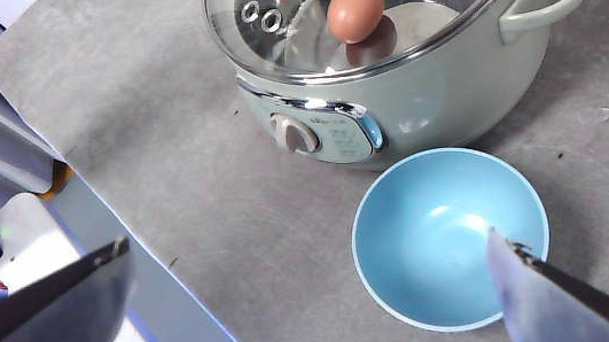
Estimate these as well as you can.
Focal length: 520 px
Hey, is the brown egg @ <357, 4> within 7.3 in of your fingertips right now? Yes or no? No
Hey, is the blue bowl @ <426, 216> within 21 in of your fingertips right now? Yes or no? Yes
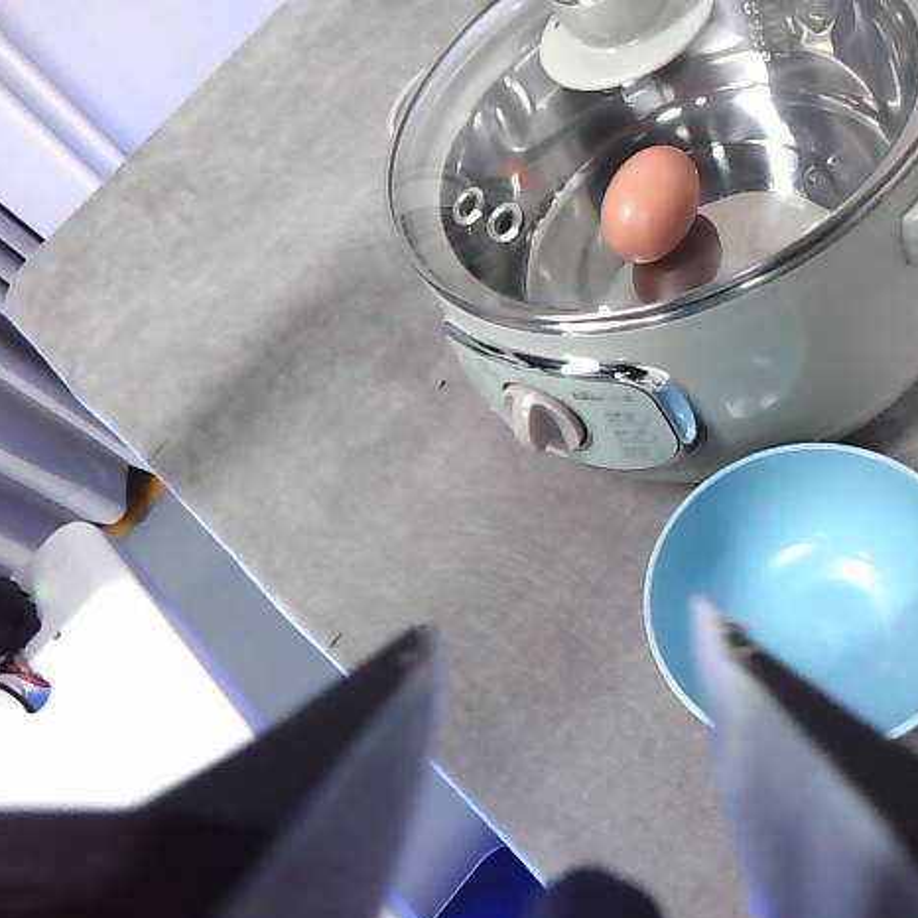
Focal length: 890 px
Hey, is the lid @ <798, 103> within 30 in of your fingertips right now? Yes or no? Yes
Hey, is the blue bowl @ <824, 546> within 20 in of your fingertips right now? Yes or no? Yes
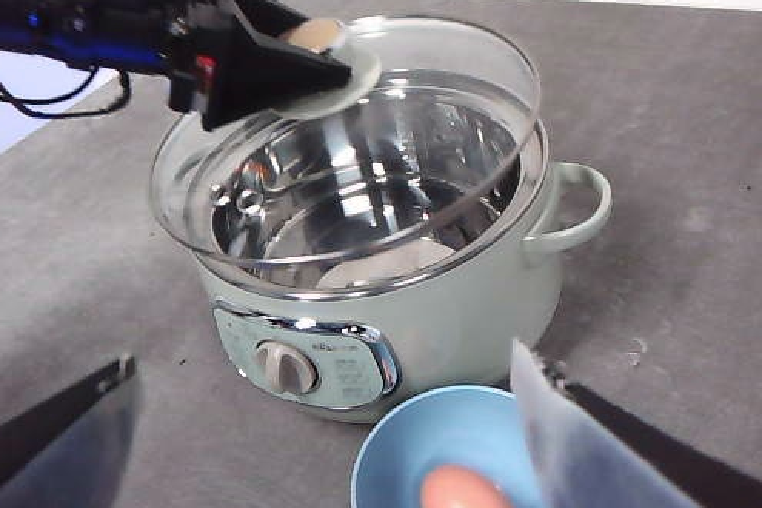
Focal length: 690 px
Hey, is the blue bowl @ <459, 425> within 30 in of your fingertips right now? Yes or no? Yes
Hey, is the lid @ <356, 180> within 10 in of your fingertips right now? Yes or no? No
